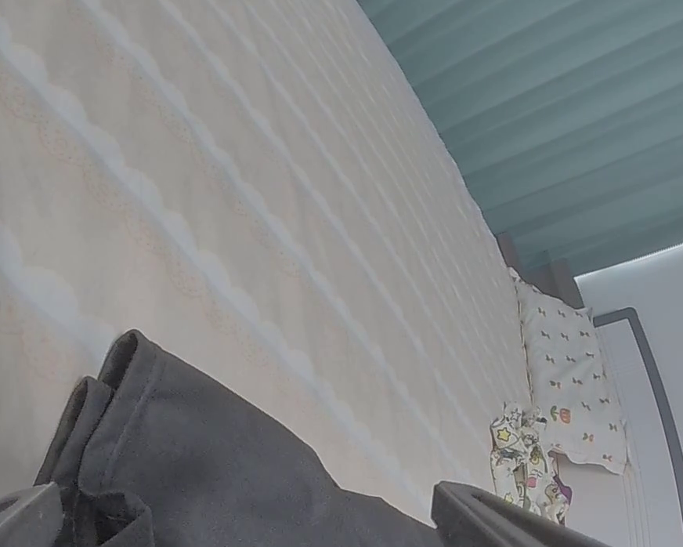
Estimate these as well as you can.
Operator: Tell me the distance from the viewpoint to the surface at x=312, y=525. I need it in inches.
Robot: It's 8.1 in away.
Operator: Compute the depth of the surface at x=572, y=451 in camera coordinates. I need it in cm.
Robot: I'd estimate 111.3 cm.
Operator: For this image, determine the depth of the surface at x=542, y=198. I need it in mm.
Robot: Approximately 1723 mm.
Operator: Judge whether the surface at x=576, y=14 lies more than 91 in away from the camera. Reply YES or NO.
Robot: NO
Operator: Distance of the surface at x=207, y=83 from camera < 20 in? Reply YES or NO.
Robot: YES
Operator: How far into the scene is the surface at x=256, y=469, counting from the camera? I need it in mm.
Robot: It's 182 mm away.
